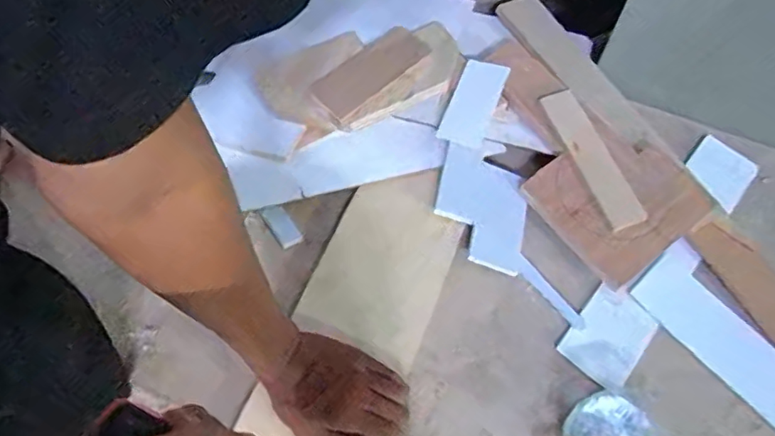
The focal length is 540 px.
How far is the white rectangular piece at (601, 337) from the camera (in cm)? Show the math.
Opposite edges: (636, 302), (584, 373)
Real span ≈ 9.0 cm
Span in the image = √((636 - 584)² + (373 - 302)²) = 88 px
Depth = focal length × real span / span in the image = 540 × 9.0 / 88 = 55.2 cm
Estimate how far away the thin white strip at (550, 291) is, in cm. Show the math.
Opposite edges: (517, 257), (584, 327)
Real span ≈ 10.4 cm
Span in the image = √((584 - 517)² + (327 - 257)²) = 97 px
Depth = focal length × real span / span in the image = 540 × 10.4 / 97 = 57.9 cm
